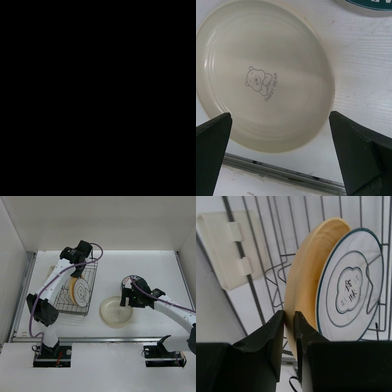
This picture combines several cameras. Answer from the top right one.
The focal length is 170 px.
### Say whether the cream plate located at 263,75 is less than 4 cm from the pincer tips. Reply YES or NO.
NO.

